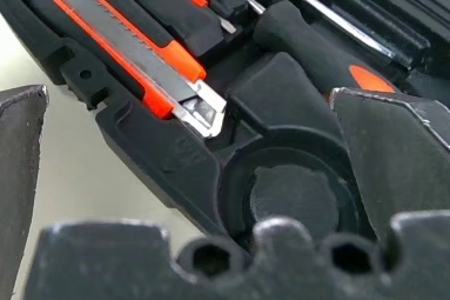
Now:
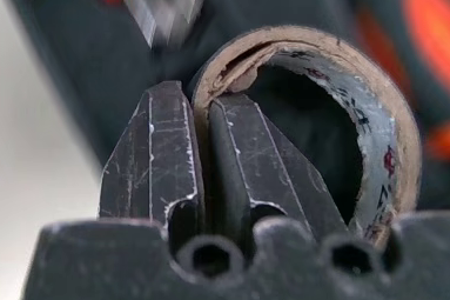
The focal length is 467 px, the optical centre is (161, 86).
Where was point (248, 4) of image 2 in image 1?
[257, 102]
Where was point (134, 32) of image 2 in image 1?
[190, 135]
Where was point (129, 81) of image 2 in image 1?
[196, 168]
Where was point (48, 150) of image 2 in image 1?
hidden
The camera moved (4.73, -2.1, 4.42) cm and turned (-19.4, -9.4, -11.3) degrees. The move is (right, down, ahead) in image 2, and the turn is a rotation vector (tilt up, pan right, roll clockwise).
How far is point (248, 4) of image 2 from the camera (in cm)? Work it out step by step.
Same point in image 1: (257, 102)
Lens distortion: small
Corrected for the turn = (257, 102) rotated by (19.4, 9.4, 11.3) degrees = (357, -34)
Parallax in x = 357 − 248 = 109 px
Pixels from centre = 357 − 161 = 196 px
Depth = (focal length × move right − pixels from centre × move ahead) ÷ parallax = (467 × 4.73 − 196 × 4.42) ÷ 109 = (2208.91 − 866.32) ÷ 109 = 1342.59 ÷ 109 = 12.3 cm
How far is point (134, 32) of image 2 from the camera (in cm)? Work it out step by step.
Same point in image 1: (190, 135)
Lens distortion: small
Corrected for the turn = (190, 135) rotated by (19.4, 9.4, 11.3) degrees = (275, -12)
Parallax in x = 275 − 134 = 141 px
Pixels from centre = 275 − 161 = 114 px
Depth = (focal length × move right − pixels from centre × move ahead) ÷ parallax = (467 × 4.73 − 114 × 4.42) ÷ 141 = (2208.91 − 503.88) ÷ 141 = 1705.03 ÷ 141 = 12.1 cm
